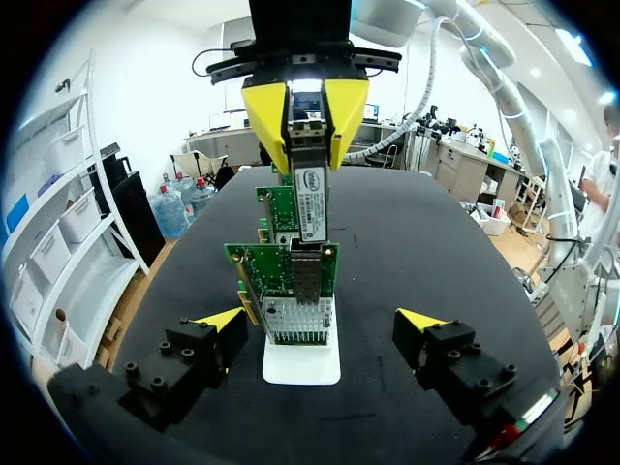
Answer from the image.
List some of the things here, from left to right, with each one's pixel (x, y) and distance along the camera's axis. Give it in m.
clear water bottle: [170, 209]; 1.394 m
clear water bottle: [185, 186]; 1.566 m
chair: [194, 164]; 1.677 m
clear water bottle: [201, 195]; 1.388 m
gray desk: [241, 145]; 2.808 m
green circuit board: [268, 267]; 0.121 m
green circuit board: [281, 200]; 0.176 m
white plastic stand: [285, 364]; 0.180 m
computer monitor: [371, 111]; 2.250 m
gray desk: [462, 169]; 1.502 m

